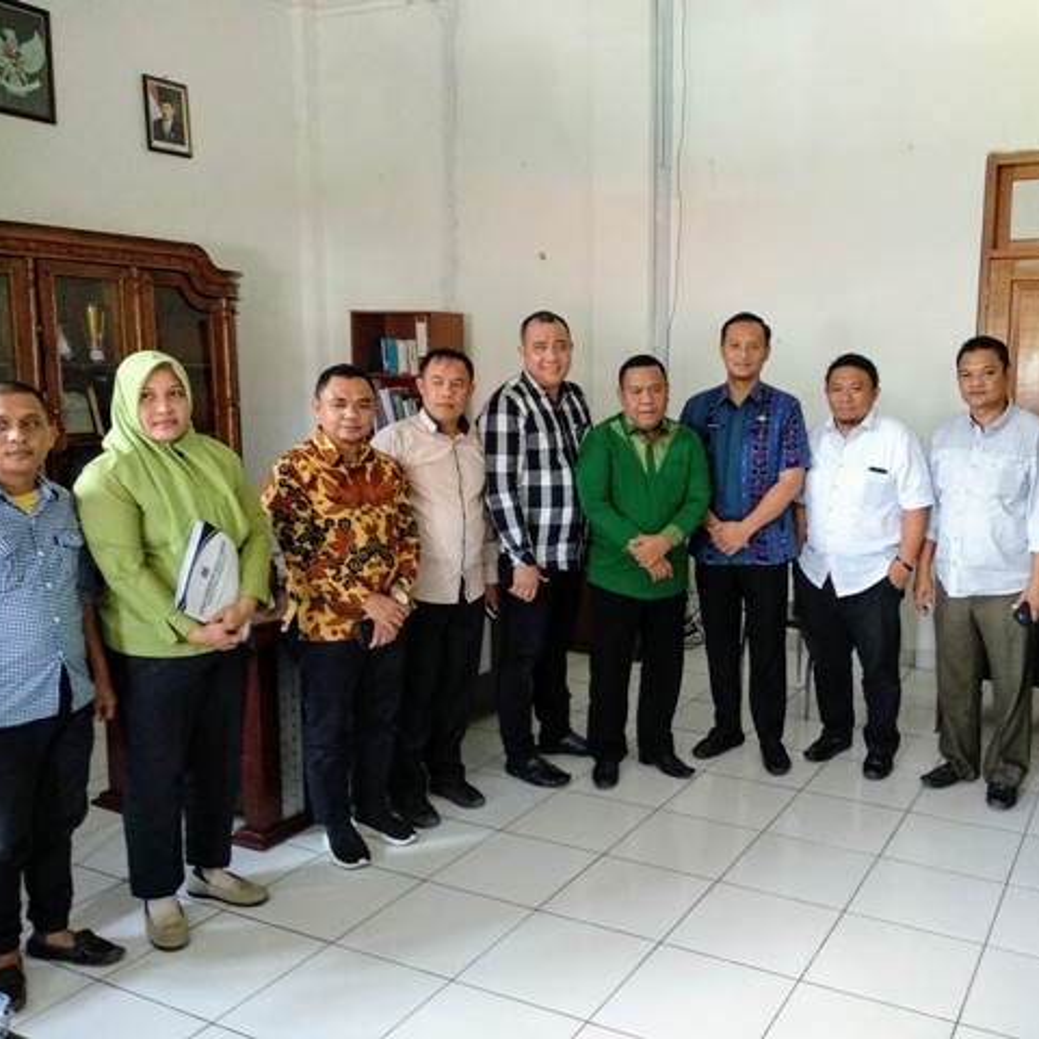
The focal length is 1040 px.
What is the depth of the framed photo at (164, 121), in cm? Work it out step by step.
Opposite edges: (165, 78), (170, 155)
Real size ≈ 44.8 cm
Size in pixels = √((170 - 165)² + (155 - 78)²) = 77 px
Depth = focal length · real size / size in pixels = 1040 · 44.8 / 77 = 605.1 cm
